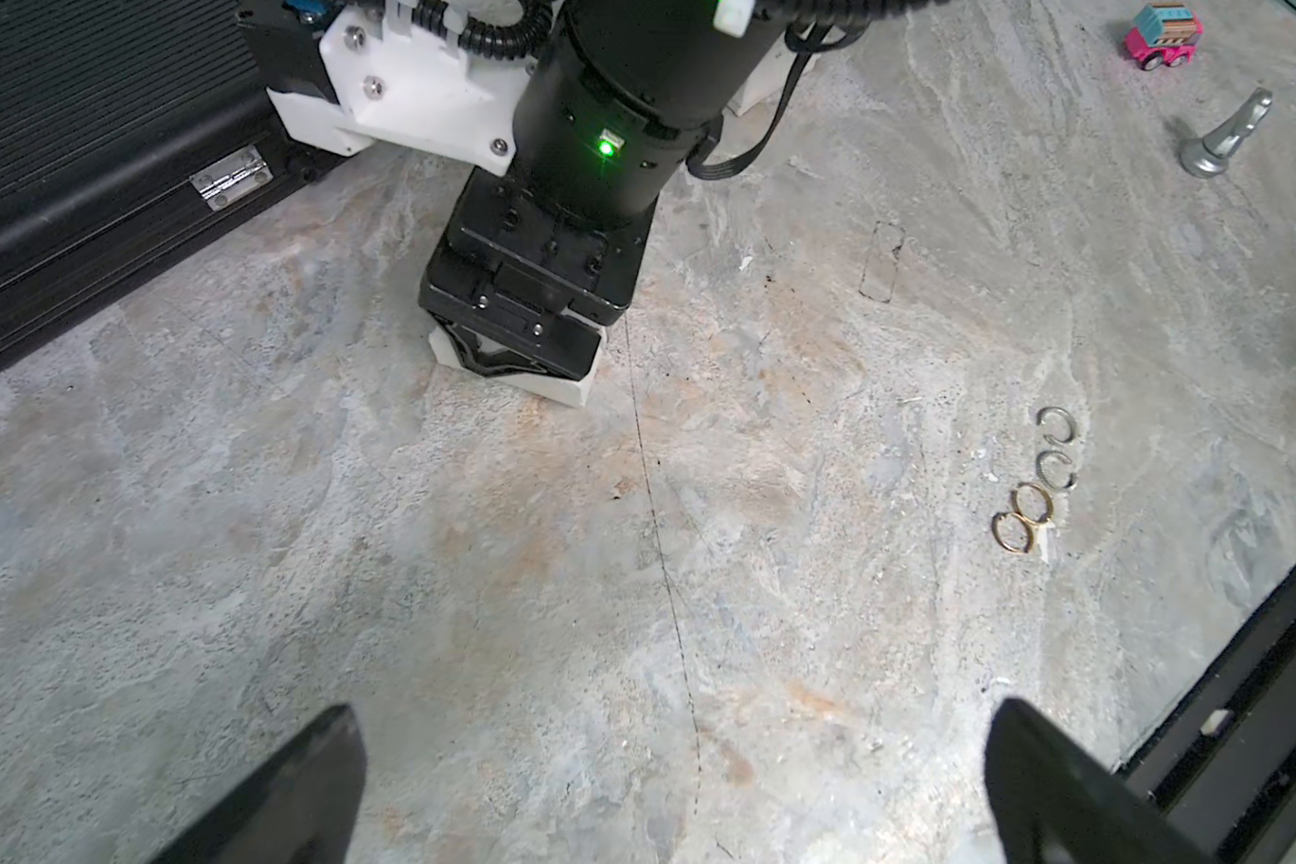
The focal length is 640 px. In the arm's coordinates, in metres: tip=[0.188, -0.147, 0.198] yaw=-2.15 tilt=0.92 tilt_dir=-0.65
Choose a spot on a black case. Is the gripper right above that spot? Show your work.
Black case: pixel (15, 65)
Where the gripper would land: (636, 699)
Error right in the image: about -0.299 m
Error up in the image: about 0.254 m
Image right, in the arm's axes = (cos(yaw), sin(yaw)) = (cos(-2.15), sin(-2.15)) = (-0.547, -0.837)
Image up, in the arm's axes = (-sin(yaw), cos(yaw)) = (0.837, -0.547)
Move = error right * image right + error up * image up = -0.299 * (-0.547, -0.837) + 0.254 * (0.837, -0.547) = (0.376, 0.111) m
New position = tip + move = (0.188, -0.147) + (0.376, 0.111) = (0.564, -0.036) m
Length of the move = sqrt(0.376^2 + 0.111^2) = 0.392 m
Lined up (within 0.02 m)? 0.392 >= 0.02, so no
